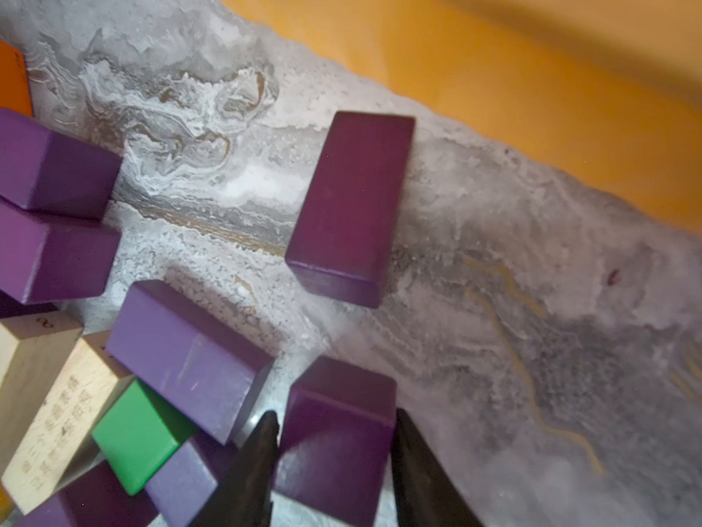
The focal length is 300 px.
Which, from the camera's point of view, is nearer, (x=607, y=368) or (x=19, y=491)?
(x=607, y=368)

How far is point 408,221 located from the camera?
0.346 ft

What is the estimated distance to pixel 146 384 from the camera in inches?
4.29

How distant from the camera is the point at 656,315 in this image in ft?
0.31

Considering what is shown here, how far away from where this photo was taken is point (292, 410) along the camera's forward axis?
82mm

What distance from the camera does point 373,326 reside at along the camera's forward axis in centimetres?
10.7

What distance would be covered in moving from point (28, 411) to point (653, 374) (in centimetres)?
23.3

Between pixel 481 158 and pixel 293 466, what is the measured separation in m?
0.10

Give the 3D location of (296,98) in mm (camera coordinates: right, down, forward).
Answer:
(-22, -60, 113)

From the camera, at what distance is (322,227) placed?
0.09 m

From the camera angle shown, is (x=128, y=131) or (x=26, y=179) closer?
(x=26, y=179)

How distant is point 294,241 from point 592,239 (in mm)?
91

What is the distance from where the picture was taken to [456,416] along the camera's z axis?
0.10 m

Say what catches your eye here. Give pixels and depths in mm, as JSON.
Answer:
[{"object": "purple brick", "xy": [336, 438], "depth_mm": 81}, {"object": "purple bar", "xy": [353, 205], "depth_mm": 92}, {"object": "green block", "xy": [140, 433], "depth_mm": 107}]

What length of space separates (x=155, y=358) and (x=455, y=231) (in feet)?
0.38

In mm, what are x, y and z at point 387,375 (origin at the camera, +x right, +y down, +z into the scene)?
(12, 37, 106)

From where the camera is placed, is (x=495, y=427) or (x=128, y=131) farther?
(x=128, y=131)

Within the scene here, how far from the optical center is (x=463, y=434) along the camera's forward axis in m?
0.10
